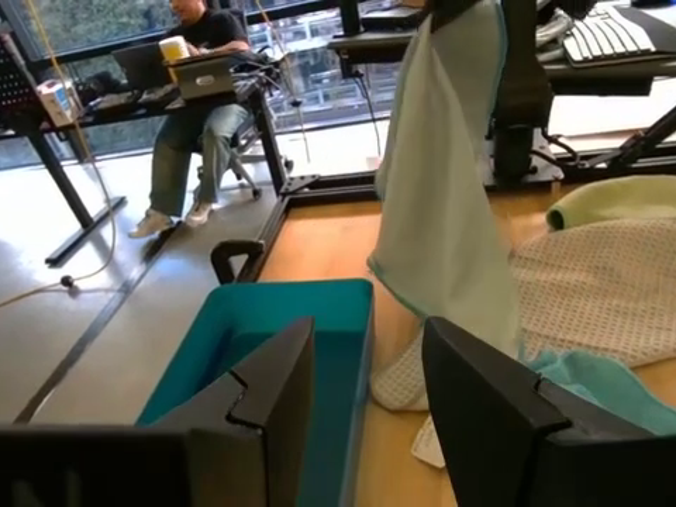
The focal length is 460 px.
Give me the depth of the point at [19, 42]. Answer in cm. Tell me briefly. Relative to the camera, the point at [19, 42] sits at a depth of 347.6 centimeters.
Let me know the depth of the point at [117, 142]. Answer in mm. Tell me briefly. In this image, the depth of the point at [117, 142] is roughly 3598 millimeters.
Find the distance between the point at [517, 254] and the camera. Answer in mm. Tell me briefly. The distance between the lens and the point at [517, 254] is 548 millimeters.
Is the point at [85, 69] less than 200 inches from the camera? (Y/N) Y
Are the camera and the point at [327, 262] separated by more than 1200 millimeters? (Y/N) N
